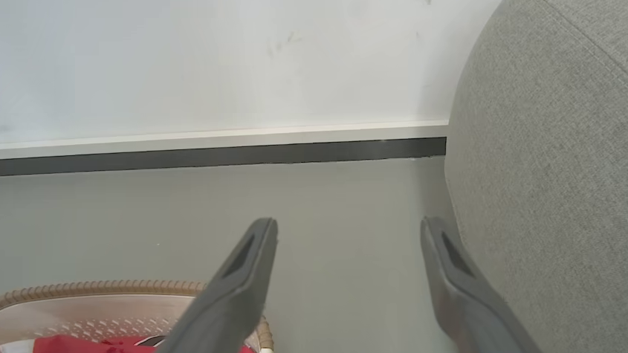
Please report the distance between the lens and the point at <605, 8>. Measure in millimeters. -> 203 millimetres.
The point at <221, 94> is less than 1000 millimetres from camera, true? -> Yes.
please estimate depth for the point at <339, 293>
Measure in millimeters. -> 446 millimetres.
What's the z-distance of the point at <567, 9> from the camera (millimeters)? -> 226 millimetres.
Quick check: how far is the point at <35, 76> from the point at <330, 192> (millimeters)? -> 462 millimetres.
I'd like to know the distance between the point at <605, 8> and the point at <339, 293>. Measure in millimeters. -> 379 millimetres.
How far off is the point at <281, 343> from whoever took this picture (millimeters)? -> 414 millimetres.
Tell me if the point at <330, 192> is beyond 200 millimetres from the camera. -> Yes.
